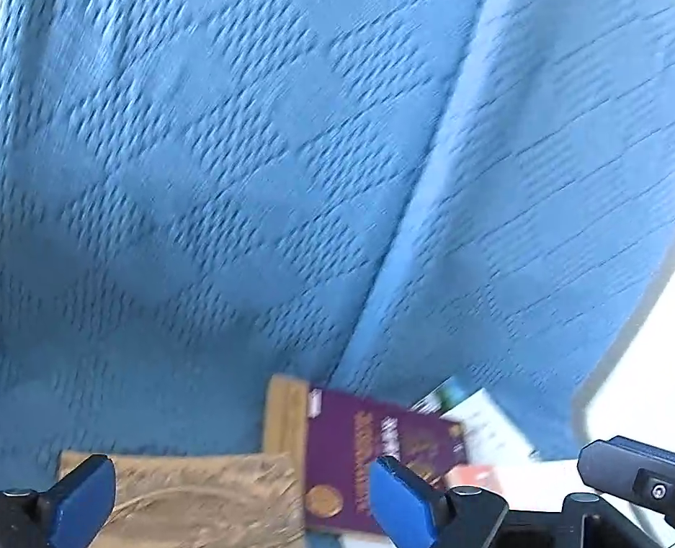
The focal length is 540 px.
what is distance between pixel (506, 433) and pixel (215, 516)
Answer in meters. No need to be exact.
Around 0.36 meters, point to point.

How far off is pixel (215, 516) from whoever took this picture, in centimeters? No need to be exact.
Around 37 centimeters.

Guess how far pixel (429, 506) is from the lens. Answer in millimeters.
101 millimeters, roughly.

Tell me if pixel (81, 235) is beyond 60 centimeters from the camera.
no

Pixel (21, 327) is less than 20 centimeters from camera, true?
no

